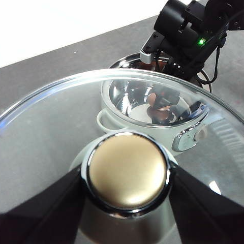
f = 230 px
Okay, the surface at x=27, y=37 versus the lid at x=37, y=138: which one's closer to the camera?

lid at x=37, y=138

I'm wondering how far the lid at x=37, y=138 is from the surface at x=103, y=153. (Unit: cm)

41.8

Judging from the image, how far is the surface at x=174, y=82 from the surface at x=200, y=25, in cm?

19.6

Identify the one closer to the camera: the surface at x=103, y=153 or the surface at x=231, y=138.

surface at x=103, y=153

